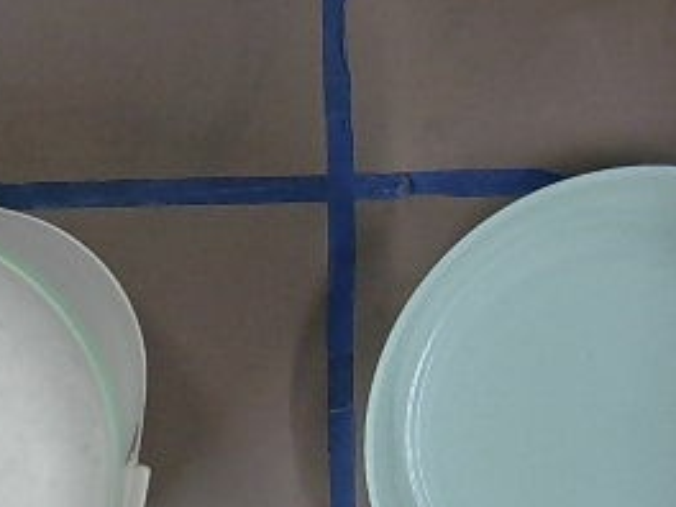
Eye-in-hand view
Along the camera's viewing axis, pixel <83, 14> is 43.8 centimetres out.
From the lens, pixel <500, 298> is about 44.2 centimetres away.
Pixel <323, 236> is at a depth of 45.0 centimetres.
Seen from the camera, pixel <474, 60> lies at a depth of 44.7 centimetres.
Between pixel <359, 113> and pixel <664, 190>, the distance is 11.3 centimetres.
